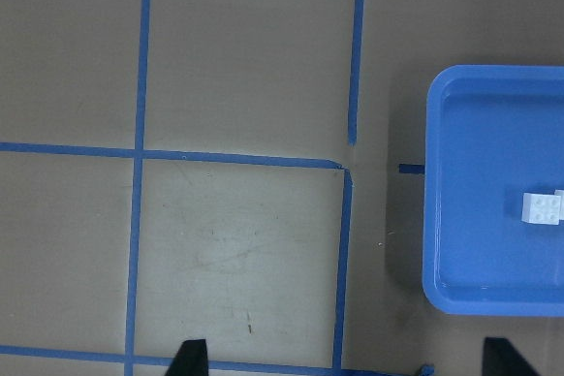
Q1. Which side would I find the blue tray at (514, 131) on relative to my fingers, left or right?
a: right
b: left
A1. a

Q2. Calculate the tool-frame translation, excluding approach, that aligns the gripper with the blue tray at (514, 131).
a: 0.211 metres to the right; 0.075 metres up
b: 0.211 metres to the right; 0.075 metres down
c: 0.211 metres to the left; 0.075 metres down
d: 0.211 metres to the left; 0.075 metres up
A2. a

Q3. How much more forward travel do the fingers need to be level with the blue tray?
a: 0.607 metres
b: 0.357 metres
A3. b

